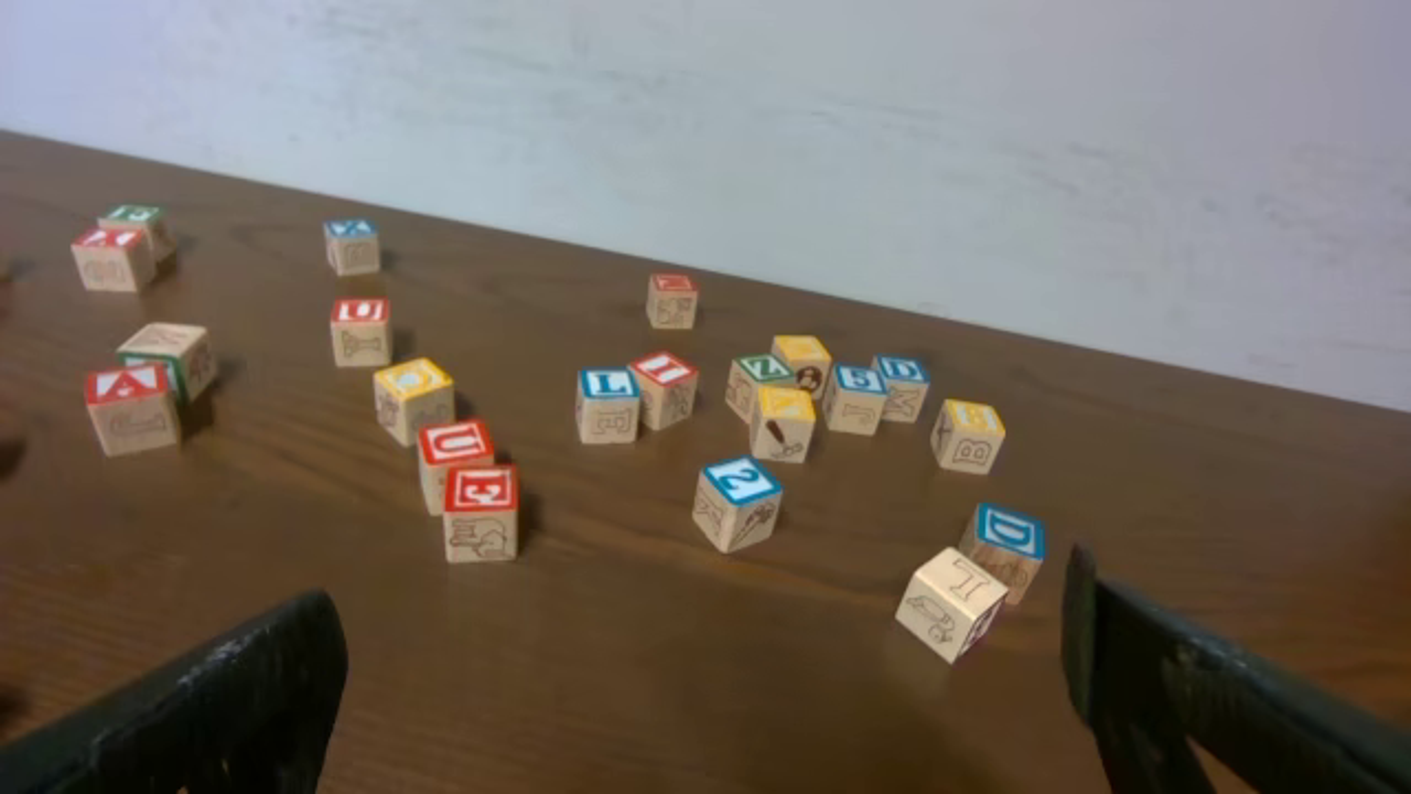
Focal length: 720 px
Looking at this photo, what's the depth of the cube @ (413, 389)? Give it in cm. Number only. 36.0
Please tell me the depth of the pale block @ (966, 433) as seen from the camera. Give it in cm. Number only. 41.2
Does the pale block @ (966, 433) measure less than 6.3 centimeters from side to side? Yes
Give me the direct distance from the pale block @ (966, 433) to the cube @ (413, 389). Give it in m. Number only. 0.304
